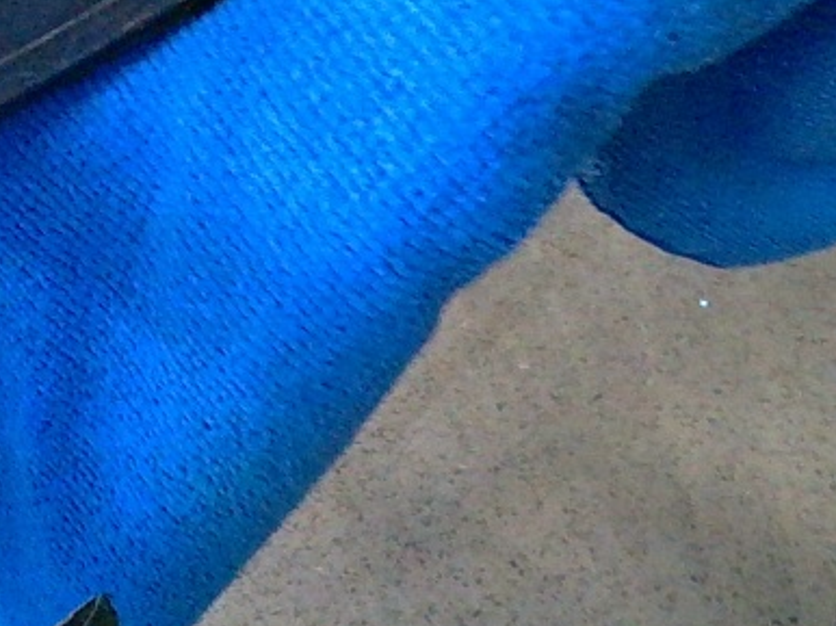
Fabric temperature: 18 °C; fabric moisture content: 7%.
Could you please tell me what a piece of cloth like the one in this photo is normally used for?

A cloth like this is normally used for wiping or drying things.

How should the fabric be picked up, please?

Pinch a loose edge and lift gently.

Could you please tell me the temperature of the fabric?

The fabric's temperature is 18 °C.

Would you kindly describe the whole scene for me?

A bright blue textured fabric covers much of the view, with a darker blue part at the upper right. Beneath it is a speckled, greyish-brown surface. Dark objects are partly visible at the upper-left and lower-left edges.

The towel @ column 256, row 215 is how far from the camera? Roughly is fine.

Roughly 118 mm.

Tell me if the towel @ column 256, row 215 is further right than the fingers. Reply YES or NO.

NO.

